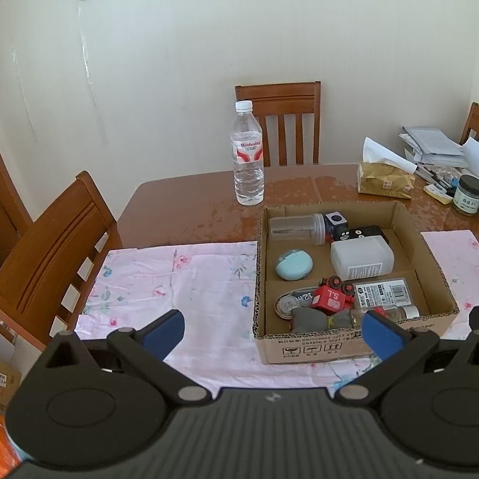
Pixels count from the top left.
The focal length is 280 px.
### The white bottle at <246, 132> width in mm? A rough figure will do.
59 mm

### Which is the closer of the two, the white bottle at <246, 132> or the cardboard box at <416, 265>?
the cardboard box

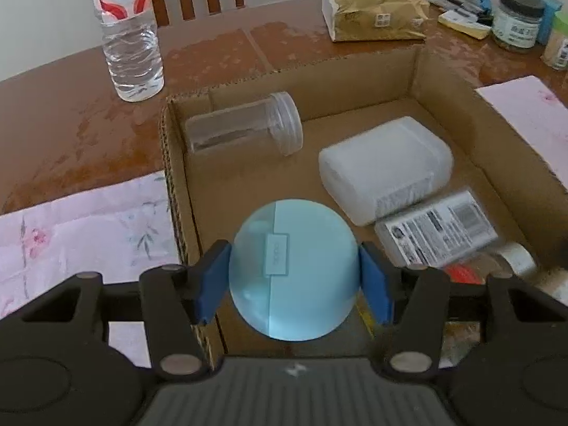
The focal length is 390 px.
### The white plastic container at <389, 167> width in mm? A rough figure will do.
64 mm

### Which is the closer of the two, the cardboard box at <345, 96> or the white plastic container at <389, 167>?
the white plastic container

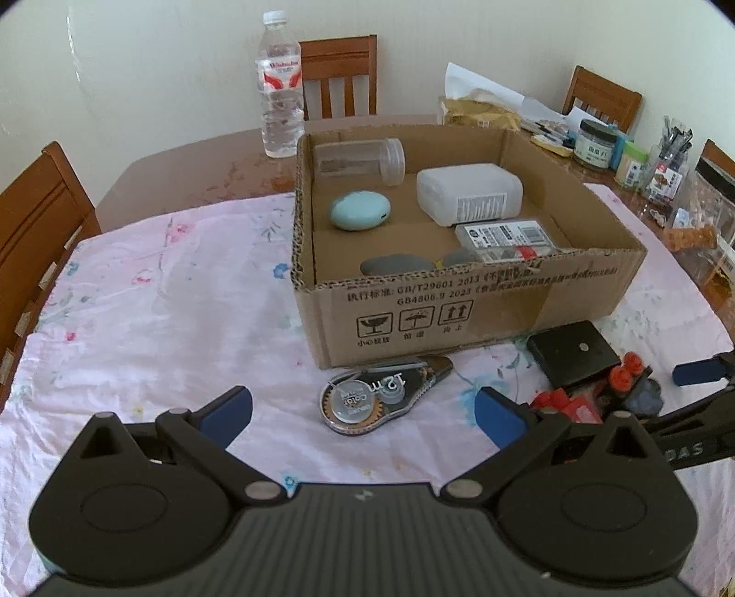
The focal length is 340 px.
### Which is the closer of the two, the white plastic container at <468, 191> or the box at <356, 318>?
the box

